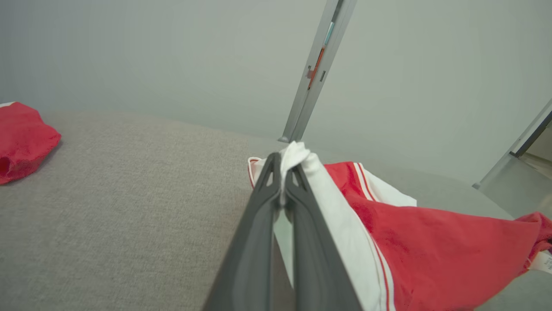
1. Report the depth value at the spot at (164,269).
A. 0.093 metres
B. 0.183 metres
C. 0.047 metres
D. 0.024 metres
B.
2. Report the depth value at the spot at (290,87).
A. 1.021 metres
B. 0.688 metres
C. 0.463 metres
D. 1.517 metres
B.
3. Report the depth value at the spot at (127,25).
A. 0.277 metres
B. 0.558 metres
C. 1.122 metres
B.
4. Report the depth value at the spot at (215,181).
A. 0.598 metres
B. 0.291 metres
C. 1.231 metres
B.
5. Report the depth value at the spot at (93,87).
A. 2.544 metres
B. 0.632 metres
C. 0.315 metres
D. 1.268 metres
B.
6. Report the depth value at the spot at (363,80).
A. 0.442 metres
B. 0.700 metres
B.
